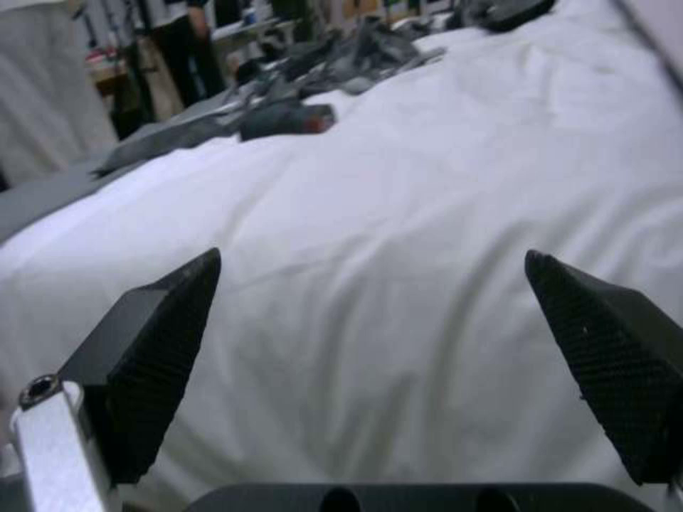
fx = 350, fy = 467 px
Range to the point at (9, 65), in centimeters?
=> 69.9 cm
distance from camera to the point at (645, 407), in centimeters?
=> 7.5 cm
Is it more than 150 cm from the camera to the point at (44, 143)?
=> no
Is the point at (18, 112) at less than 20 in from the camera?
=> no
